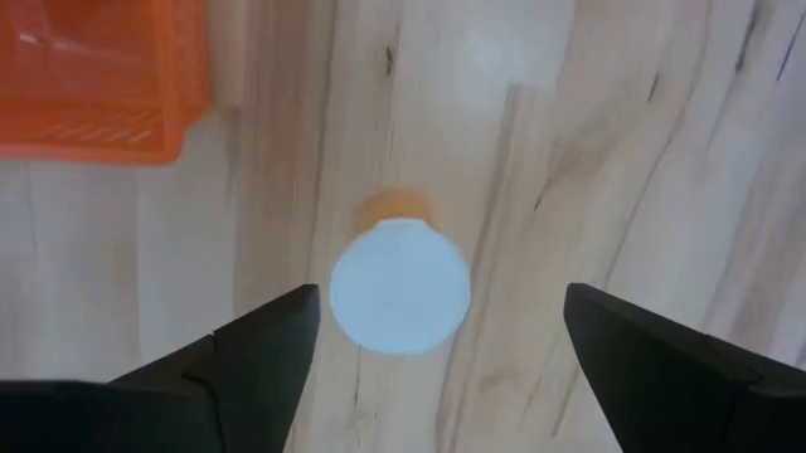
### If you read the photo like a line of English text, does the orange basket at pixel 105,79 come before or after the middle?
Before.

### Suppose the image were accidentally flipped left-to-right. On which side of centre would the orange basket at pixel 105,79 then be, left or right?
Right.

